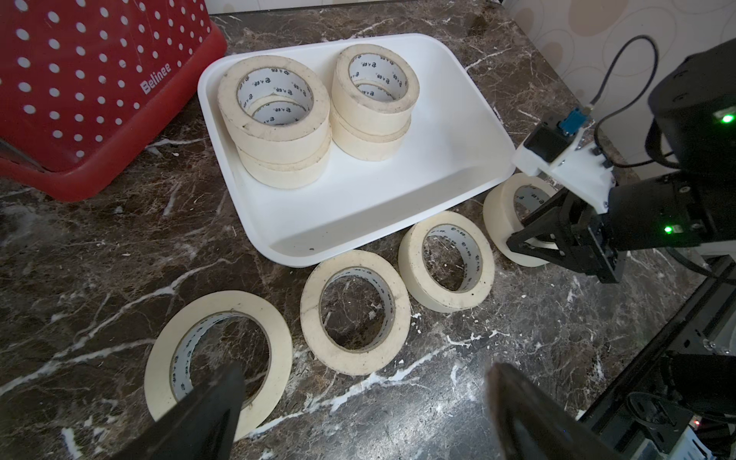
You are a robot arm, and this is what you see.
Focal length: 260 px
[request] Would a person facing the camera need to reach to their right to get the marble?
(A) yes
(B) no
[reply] A
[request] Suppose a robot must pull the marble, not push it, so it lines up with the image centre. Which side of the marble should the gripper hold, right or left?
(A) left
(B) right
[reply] B
